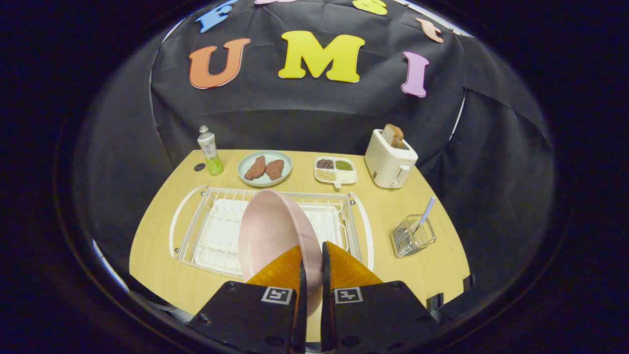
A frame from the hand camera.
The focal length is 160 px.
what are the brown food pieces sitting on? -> They're on a round, pale plate near the back of the table.
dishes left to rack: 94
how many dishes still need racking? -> 94 dishes
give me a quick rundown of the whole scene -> A gripper with orange fingers is holding a pink dish over a white dish rack on a light wood table. Around the rack are a bottle, a plate of brown food pieces, a divided dish, a toaster and a small wire basket. Behind the table is a black cloth backdrop with big colorful letters on it.
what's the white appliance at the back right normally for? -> Toasting bread
What's the distance to the bottle @ x=210, y=150 from the camera position? Use inches. -> 18.7
Work out how far pixel x=311, y=218 is from the camera's viewpoint. Use inches. -> 17.2
